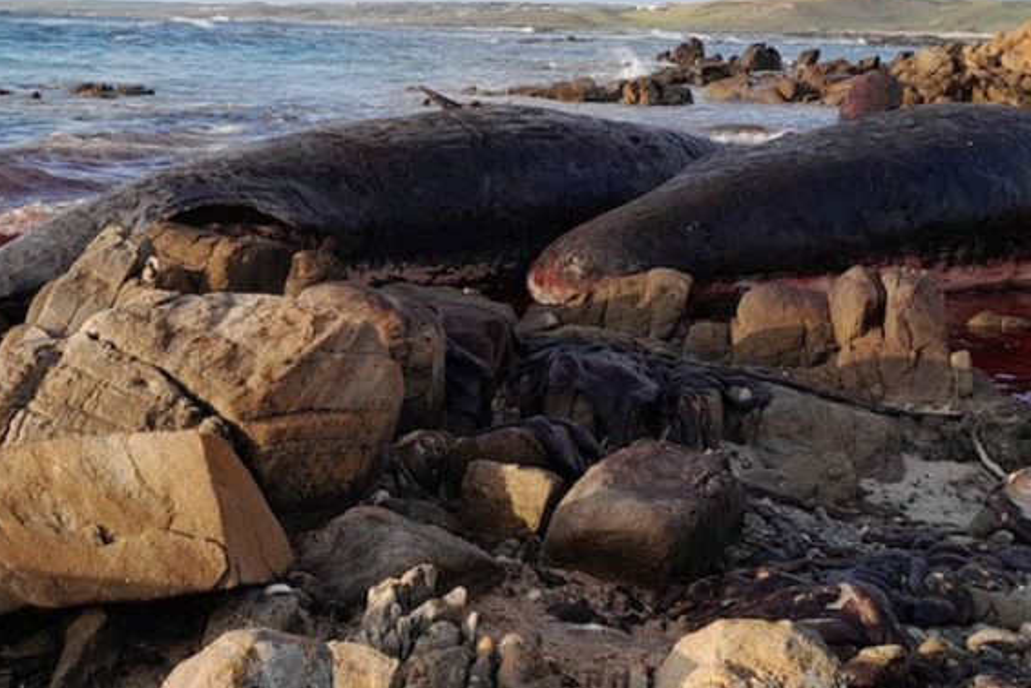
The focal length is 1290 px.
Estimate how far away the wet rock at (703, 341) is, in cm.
612.9
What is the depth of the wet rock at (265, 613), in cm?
309.0
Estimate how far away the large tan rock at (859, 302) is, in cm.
589.5
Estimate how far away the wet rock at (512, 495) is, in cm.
393.4
